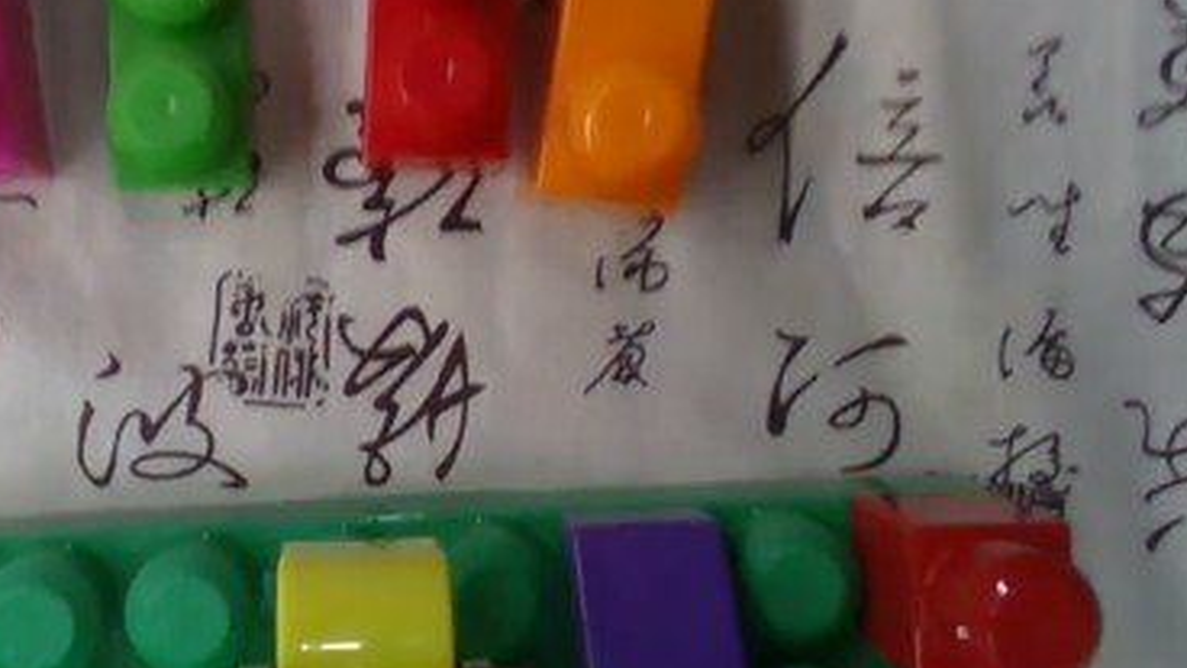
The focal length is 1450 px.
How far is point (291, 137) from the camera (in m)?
0.339
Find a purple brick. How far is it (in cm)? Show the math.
Pixel: (662, 653)
Opposite edges: (582, 648), (735, 629)
Apparent size = sqrt((735 - 582)^2 + (648 - 629)^2) = 154 px
Real size ≈ 3.1 cm
Distance = focal length * real size / apparent size = 1450 * 3.1 / 154 = 29.2 cm
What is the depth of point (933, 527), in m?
0.285
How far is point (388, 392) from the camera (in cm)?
33.5
